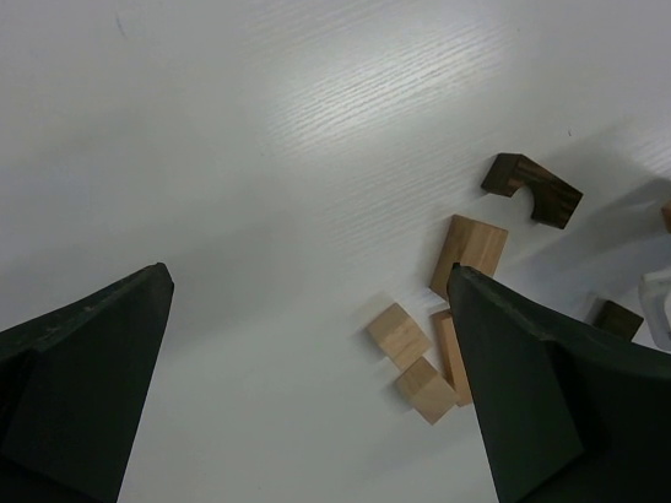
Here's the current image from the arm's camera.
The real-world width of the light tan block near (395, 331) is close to 4 cm.
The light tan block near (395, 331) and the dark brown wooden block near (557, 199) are 15 cm apart.
